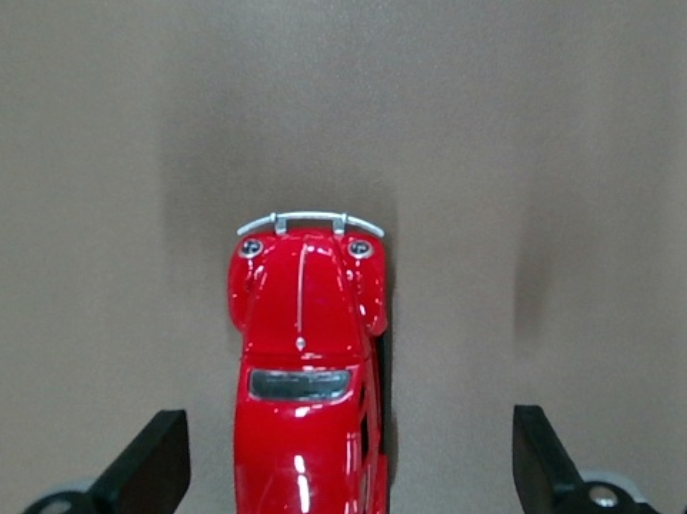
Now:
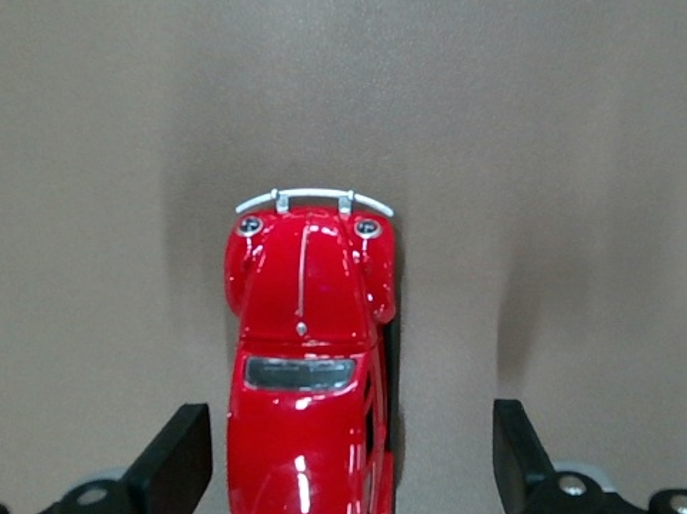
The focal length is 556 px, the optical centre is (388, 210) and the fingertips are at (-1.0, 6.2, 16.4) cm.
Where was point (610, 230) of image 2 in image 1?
[597, 227]
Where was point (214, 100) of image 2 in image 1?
[215, 128]
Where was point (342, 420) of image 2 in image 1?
[339, 426]
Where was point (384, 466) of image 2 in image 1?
[379, 467]
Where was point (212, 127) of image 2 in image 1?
[213, 154]
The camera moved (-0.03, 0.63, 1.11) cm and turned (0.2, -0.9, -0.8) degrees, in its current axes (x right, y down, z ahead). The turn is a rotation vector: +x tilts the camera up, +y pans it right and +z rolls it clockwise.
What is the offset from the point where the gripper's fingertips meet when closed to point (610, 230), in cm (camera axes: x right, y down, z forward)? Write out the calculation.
Match in image 1: (597, 227)
Lens distortion: small
Without the rotation = (597, 227) rotated by (-0.2, 0.9, 0.8) degrees = (607, 232)
Shift in x = 607 - 610 = -3 px, too small to triangulate
Estimated depth ≈ 15.2 cm
Right of the camera = (x - centre x) × depth / focal length = (610 - 388) × 15.2 / 556 = 6.1 cm
Down from the camera = (y - centre y) × depth / focal length = (230 - 210) × 15.2 / 556 = 0.5 cm
From the fingertips = (right, down, depth) - fingertips = (6.1, 0.5, 15.2) - (-1.0, 6.2, 16.4) = (7.1, -5.7, -1.2) cm
Is that point where the fingertips would close? no
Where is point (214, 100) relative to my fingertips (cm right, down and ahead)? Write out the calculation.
Match in image 1: (215, 128)
Lens distortion: small
Without the rotation = (215, 128) rotated by (-0.2, 0.9, 0.8) degrees = (226, 128)
Shift in y = 128 - 100 = 28 px
Pixels from centre = 128 - 210 = -82 px
Depth = (focal length × move down - pixels from centre × move ahead) / shift = (556 × 0.63 - (-82) × 1.11) / 28 = (350.28 - (-91.02)) / 28 = 441.3 / 28 = 15.8 cm
Right of the camera = (x - centre x) × depth / focal length = (214 - 388) × 15.8 / 556 = -4.9 cm
Down from the camera = (y - centre y) × depth / focal length = (100 - 210) × 15.8 / 556 = -3.1 cm
From the fingertips = (right, down, depth) - fingertips = (-4.9, -3.1, 15.8) - (-1.0, 6.2, 16.4) = (-3.9, -9.3, -0.6) cm
Is that point where the fingertips would close? no
